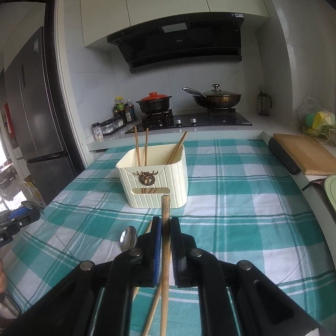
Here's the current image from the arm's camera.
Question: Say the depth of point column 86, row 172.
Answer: Point column 86, row 172 sits about 68.4 cm away.

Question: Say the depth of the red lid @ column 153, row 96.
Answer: The red lid @ column 153, row 96 sits about 98.3 cm away.

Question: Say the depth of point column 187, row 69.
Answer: Point column 187, row 69 sits about 109.9 cm away.

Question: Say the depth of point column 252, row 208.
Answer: Point column 252, row 208 sits about 34.1 cm away.

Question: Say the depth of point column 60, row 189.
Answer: Point column 60, row 189 sits about 116.4 cm away.

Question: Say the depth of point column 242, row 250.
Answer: Point column 242, row 250 sits about 25.0 cm away.

